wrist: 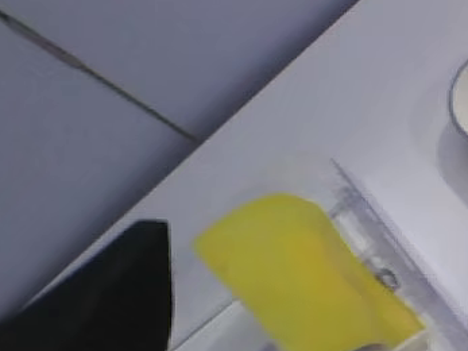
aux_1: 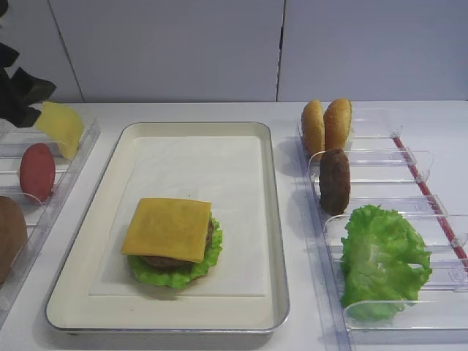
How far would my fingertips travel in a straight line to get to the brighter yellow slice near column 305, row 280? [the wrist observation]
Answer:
14.3 cm
